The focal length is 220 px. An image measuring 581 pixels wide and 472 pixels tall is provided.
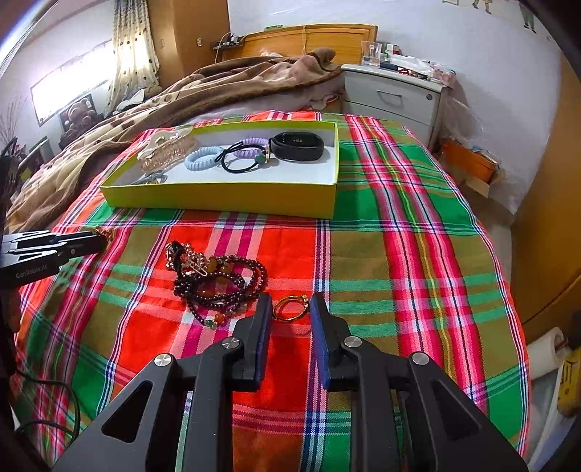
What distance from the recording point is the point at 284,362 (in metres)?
0.112

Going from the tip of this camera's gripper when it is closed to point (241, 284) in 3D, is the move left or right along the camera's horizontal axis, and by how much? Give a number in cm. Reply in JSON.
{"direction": "left", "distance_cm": 3.3}

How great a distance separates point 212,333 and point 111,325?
0.087m

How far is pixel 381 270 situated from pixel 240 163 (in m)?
0.192

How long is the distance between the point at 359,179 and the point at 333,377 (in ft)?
0.644

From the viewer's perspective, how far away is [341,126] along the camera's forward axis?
1.026 feet

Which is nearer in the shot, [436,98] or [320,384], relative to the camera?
[320,384]

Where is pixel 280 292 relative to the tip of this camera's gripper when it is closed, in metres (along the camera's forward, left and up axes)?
(0.011, 0.006, 0.005)

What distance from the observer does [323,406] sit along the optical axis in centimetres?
9.3

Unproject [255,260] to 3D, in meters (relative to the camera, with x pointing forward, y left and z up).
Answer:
(0.157, 0.024, -0.011)

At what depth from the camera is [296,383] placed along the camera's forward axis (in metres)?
0.103

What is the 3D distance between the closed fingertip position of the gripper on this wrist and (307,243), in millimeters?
52

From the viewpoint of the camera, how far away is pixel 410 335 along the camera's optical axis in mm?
113

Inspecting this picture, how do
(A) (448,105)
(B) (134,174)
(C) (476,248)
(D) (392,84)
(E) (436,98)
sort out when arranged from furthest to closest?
(A) (448,105) > (D) (392,84) > (E) (436,98) > (B) (134,174) > (C) (476,248)

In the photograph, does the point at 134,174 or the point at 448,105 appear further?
the point at 448,105

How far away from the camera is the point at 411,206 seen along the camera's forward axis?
0.609ft

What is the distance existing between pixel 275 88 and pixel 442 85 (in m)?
0.657

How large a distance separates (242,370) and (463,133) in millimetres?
1172

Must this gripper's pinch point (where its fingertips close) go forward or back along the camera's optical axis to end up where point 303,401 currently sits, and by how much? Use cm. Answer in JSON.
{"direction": "back", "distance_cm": 3.3}

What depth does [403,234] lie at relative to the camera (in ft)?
0.537

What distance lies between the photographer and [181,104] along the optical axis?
51.2 cm

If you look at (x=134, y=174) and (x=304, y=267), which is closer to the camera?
(x=304, y=267)

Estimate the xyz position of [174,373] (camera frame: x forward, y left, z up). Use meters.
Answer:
(0.060, 0.039, -0.044)

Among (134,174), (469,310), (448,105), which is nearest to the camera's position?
(469,310)

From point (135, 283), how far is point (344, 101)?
3.126 ft

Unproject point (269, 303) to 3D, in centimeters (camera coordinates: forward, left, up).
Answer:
(10.9, 0.9, -3.0)

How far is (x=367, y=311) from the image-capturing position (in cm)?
12.8
